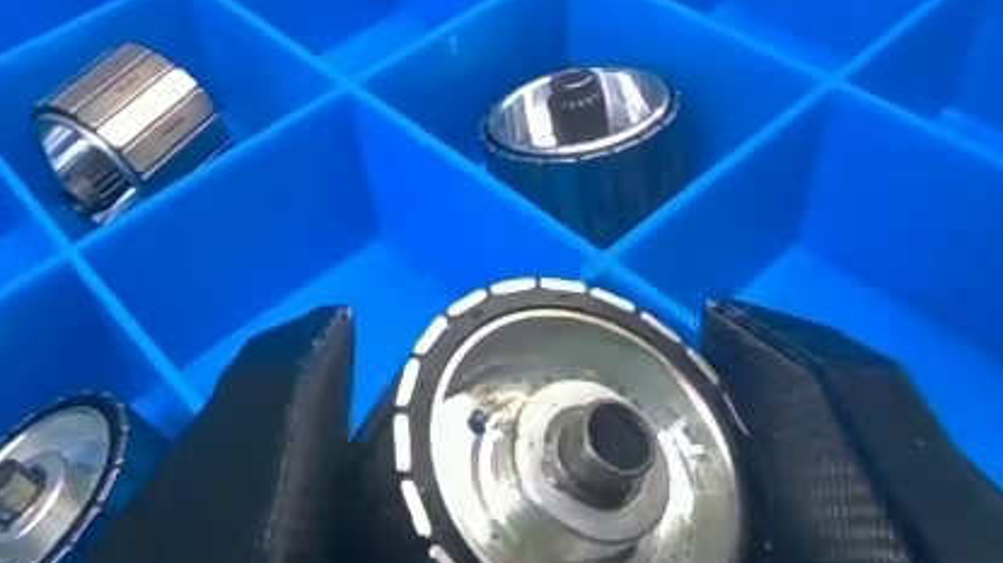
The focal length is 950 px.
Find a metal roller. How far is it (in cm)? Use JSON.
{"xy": [559, 525], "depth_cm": 7.8}
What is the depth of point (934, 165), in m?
0.14
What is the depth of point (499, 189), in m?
0.14
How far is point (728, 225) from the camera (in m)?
0.15
